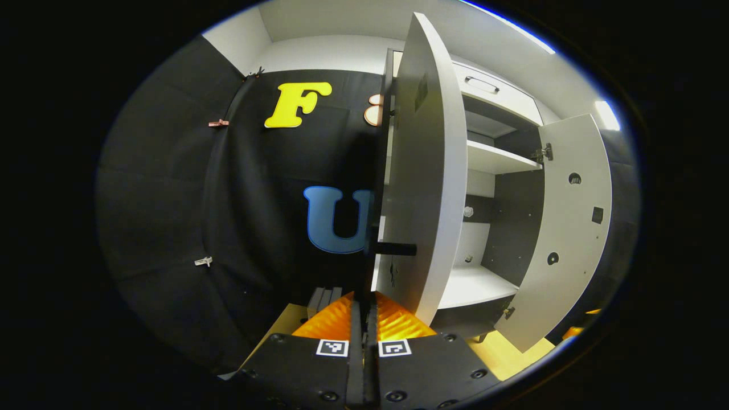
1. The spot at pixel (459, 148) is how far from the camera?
Roughly 8.6 cm.
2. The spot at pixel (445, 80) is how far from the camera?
Roughly 8.0 cm.
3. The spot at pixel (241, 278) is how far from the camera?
Roughly 57.0 cm.
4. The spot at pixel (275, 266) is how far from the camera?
Roughly 57.6 cm.
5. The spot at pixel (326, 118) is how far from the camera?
Roughly 55.1 cm.
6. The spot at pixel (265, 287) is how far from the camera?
Roughly 57.9 cm.
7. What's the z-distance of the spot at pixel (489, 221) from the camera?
Roughly 46.7 cm.
